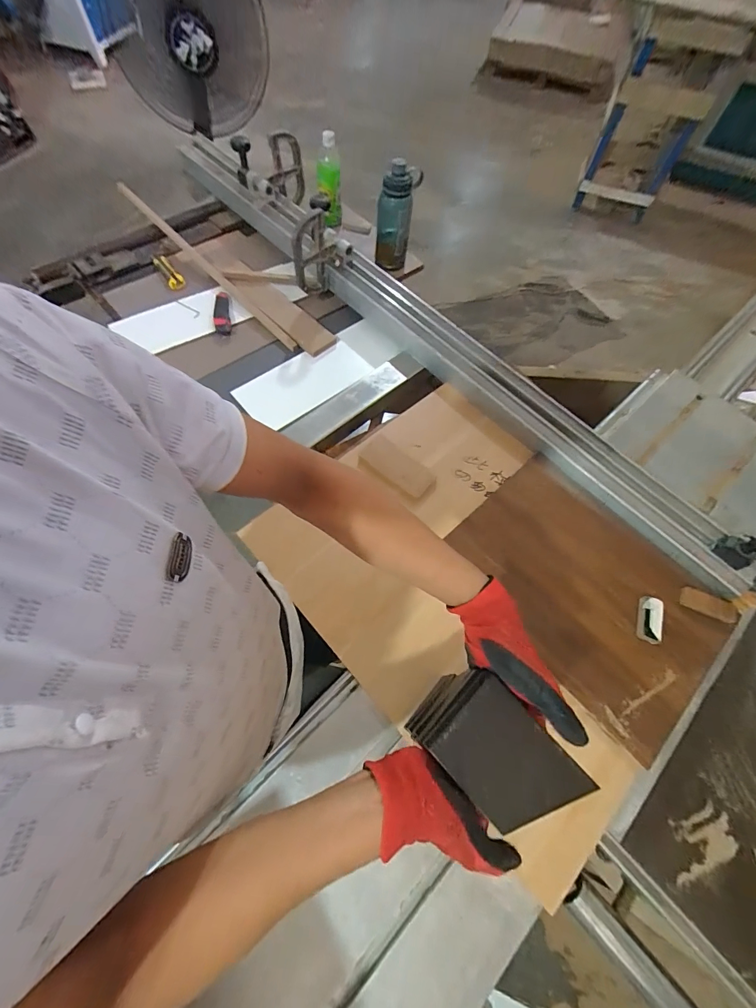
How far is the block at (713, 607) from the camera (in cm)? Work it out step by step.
Opposite edges: (680, 594), (740, 617)
Physical size across the view ≈ 10.8 cm
Size in the image = √((740 − 680)² + (617 − 594)²) = 64 px
Focal length ≈ 380 px
Depth = focal length × physical size / size in the image = 380 × 10.8 / 64 = 64.1 cm
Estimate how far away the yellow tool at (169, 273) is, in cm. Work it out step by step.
Opposite edges: (159, 256), (180, 290)
Physical size across the view ≈ 11.4 cm
Size in the image = √((180 − 159)² + (290 − 256)²) = 40 px
Depth = focal length × physical size / size in the image = 380 × 11.4 / 40 = 108.3 cm
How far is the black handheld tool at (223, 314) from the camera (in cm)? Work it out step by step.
Opposite edges: (220, 292), (224, 336)
Physical size across the view ≈ 11.6 cm
Size in the image = √((224 − 220)² + (336 − 292)²) = 44 px
Depth = focal length × physical size / size in the image = 380 × 11.6 / 44 = 100.2 cm
